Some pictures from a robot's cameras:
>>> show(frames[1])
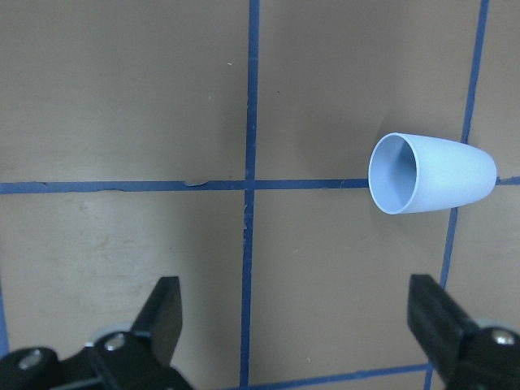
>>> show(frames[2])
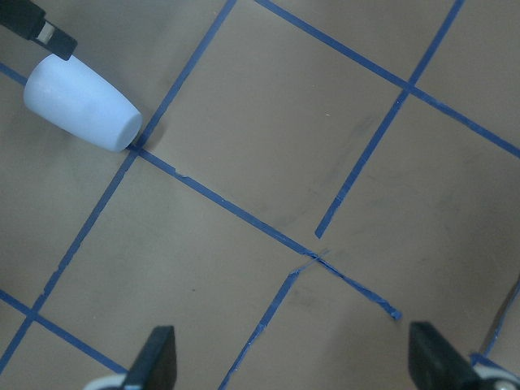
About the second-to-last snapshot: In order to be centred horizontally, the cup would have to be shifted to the left.
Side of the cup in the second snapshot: left.
